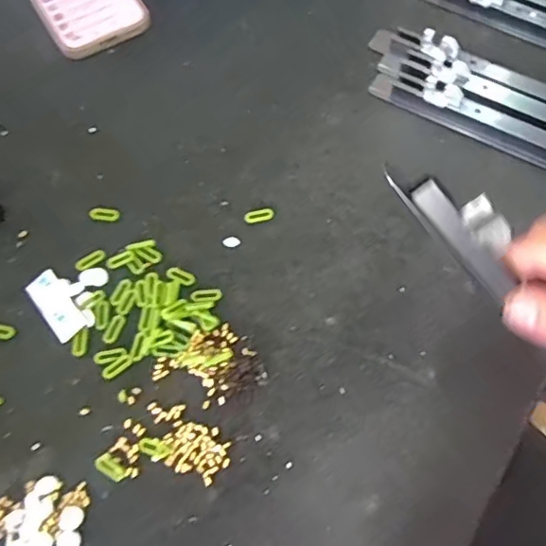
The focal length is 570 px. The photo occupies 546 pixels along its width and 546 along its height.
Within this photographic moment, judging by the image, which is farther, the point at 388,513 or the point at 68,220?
the point at 68,220

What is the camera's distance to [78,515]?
0.34 metres

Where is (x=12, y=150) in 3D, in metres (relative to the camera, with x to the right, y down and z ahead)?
(-0.198, -0.093, 0.444)

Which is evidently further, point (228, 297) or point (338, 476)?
point (228, 297)

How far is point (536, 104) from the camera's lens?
1.377 feet

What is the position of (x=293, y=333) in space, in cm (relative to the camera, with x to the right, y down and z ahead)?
(1.4, 4.0, 37.5)

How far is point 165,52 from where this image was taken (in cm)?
47.8

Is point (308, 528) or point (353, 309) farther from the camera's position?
point (353, 309)

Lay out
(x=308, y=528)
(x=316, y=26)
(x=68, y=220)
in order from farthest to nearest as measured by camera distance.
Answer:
1. (x=316, y=26)
2. (x=68, y=220)
3. (x=308, y=528)

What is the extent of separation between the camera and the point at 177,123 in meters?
0.45

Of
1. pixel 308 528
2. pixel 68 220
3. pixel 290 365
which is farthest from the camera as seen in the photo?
pixel 68 220

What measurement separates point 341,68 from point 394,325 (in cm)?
22.4

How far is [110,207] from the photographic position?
41.8 cm

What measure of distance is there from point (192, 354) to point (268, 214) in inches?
4.44

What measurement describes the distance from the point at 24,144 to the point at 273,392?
27.2 centimetres

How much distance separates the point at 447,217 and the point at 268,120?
0.21m

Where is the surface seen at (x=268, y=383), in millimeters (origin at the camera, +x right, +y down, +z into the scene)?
(-3, 69, 362)

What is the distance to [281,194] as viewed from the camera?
16.41 inches

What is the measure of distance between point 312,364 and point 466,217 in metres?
0.14

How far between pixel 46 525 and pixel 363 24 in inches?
17.23

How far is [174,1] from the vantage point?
500 mm

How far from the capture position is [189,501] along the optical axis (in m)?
0.34

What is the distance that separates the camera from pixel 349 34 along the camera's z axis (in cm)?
48.1
